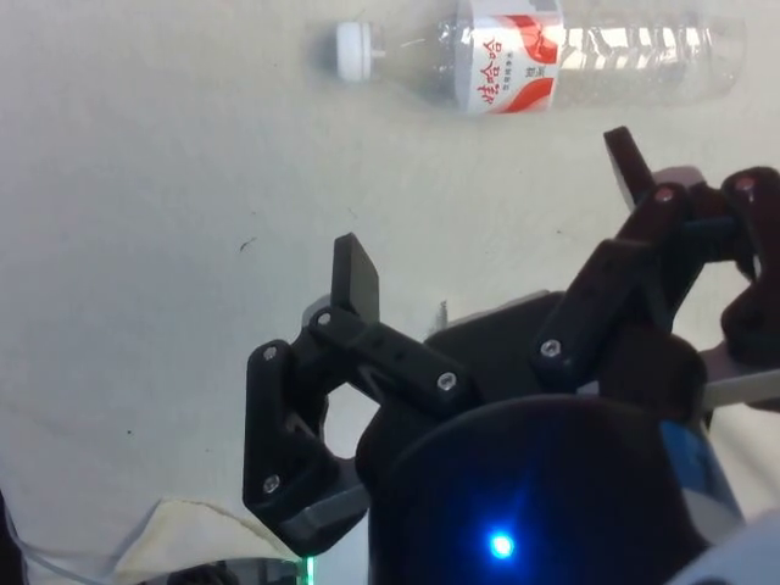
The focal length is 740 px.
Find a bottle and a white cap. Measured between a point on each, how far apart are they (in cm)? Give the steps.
Bottle: at (472, 55), depth ≈ 40.2 cm
White cap: at (354, 35), depth ≈ 41.1 cm
Offset across the image ≈ 6.6 cm
Depth offset = 41.1 - 40.2 = 0.9 cm
Straight-line distance = sqrt(offset across the image^2 + depth offset^2) = sqrt(6.6^2 + 0.9^2) = 6.7 cm
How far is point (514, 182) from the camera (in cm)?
51.7
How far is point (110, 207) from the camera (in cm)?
50.2
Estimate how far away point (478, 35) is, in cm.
39.8
